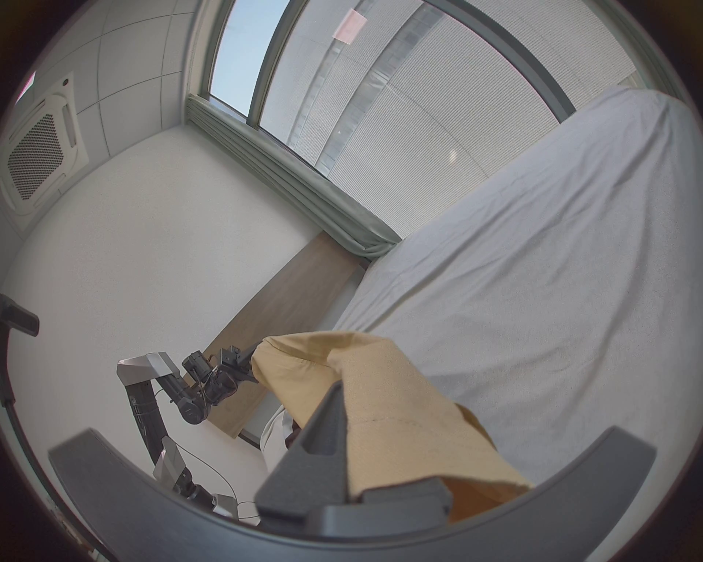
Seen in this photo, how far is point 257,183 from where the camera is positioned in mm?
1413

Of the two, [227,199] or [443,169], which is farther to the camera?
[227,199]

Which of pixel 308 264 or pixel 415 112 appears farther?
pixel 308 264

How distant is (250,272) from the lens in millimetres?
1118

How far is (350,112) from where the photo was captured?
0.955 m

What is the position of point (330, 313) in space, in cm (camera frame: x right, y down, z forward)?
(-13.5, 22.0, 126.1)

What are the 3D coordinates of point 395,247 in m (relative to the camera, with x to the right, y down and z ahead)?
(0.314, -0.233, 1.290)

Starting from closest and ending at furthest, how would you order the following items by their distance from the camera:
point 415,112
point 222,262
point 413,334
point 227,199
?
point 413,334, point 415,112, point 222,262, point 227,199

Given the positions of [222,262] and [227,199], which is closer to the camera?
[222,262]

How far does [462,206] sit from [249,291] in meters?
1.262

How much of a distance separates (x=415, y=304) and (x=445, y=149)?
3.112 ft

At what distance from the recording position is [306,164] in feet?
4.335

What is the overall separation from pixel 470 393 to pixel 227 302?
3.829ft

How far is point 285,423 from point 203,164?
1965 mm

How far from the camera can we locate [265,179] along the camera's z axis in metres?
1.362

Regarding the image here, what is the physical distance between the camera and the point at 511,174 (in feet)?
1.871

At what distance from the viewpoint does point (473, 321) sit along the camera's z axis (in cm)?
34.5

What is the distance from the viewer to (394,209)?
1.283m

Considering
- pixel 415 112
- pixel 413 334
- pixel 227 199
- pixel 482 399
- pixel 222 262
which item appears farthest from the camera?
pixel 227 199

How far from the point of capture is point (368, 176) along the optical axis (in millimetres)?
1203

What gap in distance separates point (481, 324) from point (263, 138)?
172.7 centimetres

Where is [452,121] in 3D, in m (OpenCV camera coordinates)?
(0.554, -0.868, 0.758)

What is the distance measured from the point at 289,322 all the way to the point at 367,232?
81.7cm
